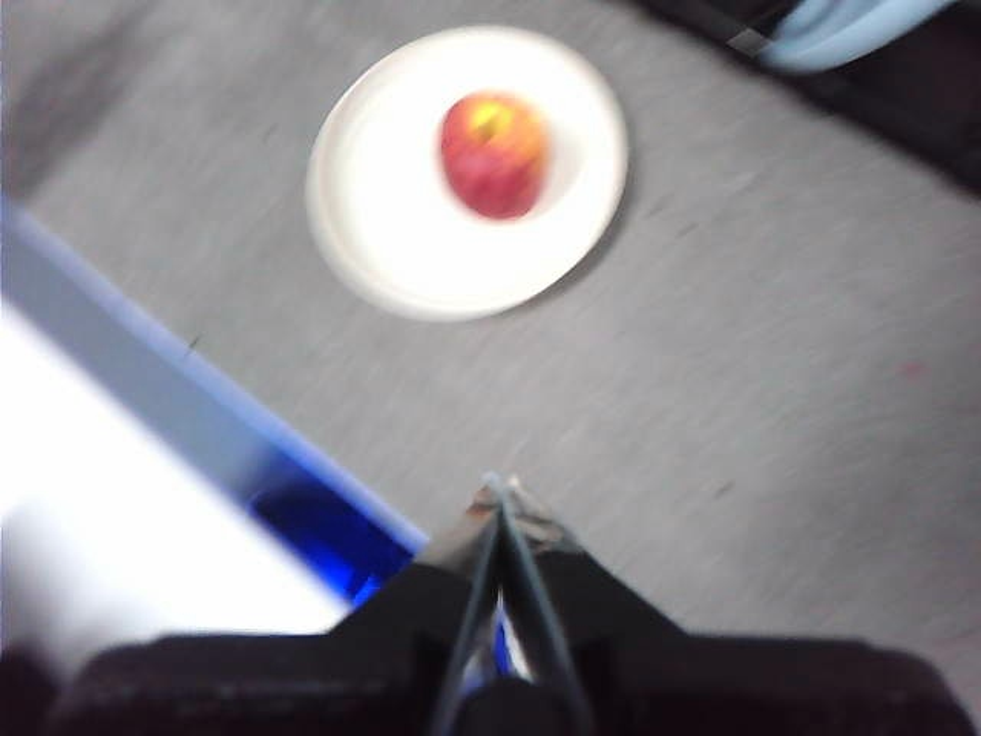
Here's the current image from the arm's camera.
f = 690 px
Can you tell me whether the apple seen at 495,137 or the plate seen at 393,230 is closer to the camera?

The apple

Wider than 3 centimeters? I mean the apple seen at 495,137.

Yes

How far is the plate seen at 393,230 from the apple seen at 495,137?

4.0 inches

